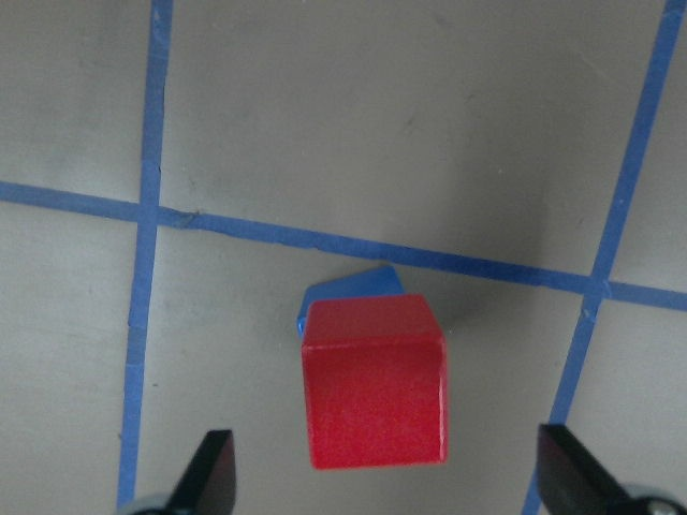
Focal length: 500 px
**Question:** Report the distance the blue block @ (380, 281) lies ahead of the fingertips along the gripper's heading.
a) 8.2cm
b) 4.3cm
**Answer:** a

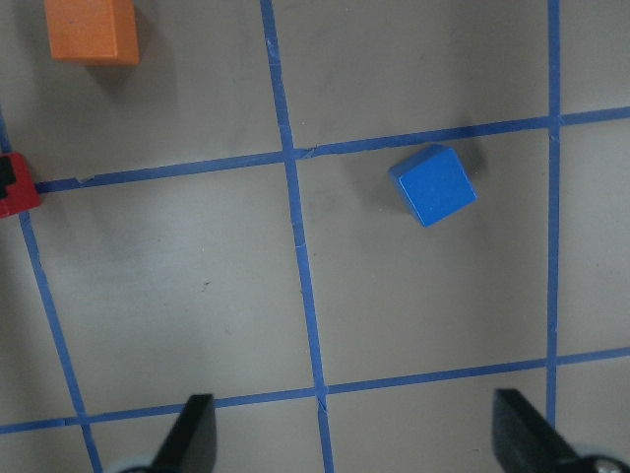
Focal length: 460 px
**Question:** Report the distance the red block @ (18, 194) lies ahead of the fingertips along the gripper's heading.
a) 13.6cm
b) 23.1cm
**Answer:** b

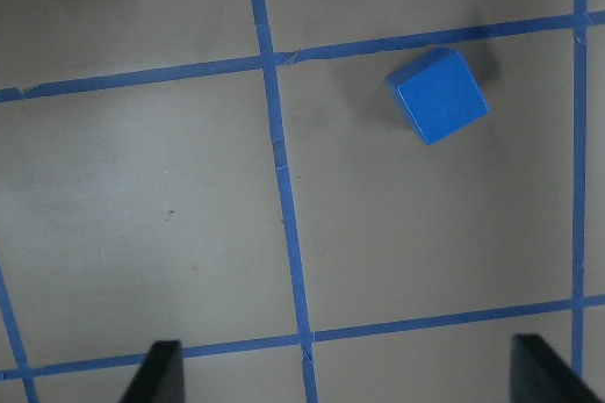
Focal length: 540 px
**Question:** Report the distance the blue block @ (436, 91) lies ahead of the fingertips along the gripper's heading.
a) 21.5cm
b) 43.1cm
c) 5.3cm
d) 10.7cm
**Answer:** a

